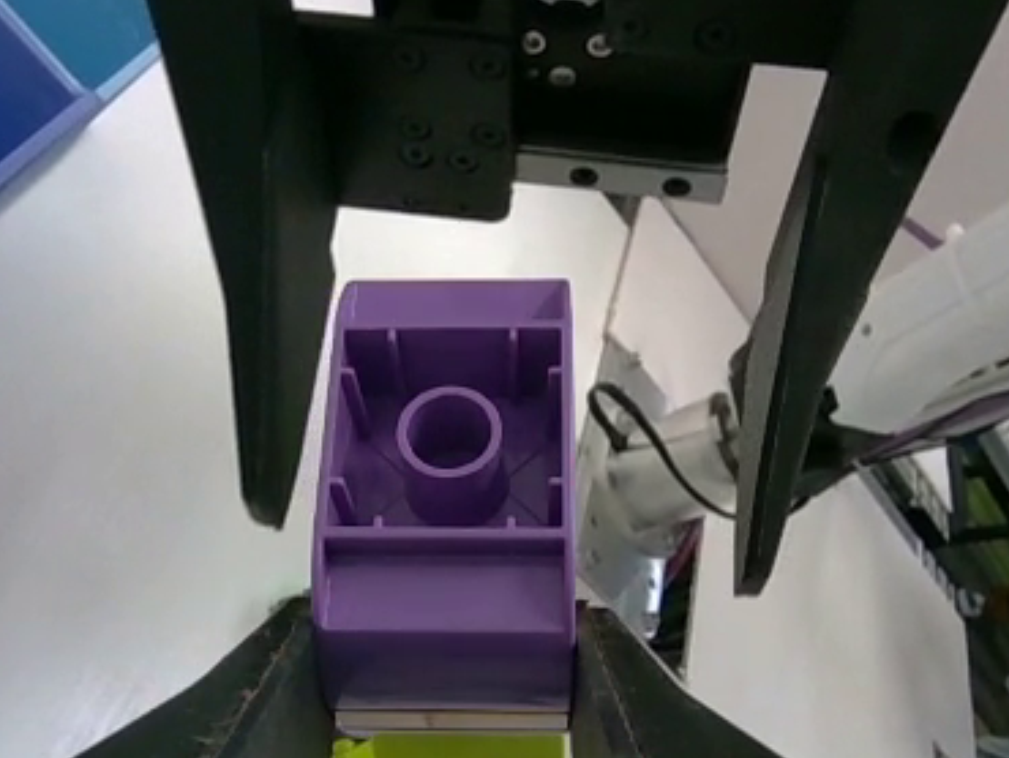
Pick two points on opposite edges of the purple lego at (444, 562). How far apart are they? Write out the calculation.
Physical span ≈ 6.1 cm
Edges: (444, 282), (444, 726)
Span in pixels = 726 − 282 = 444 px
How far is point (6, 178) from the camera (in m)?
0.31
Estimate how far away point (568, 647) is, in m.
0.13
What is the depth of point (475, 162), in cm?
22.0
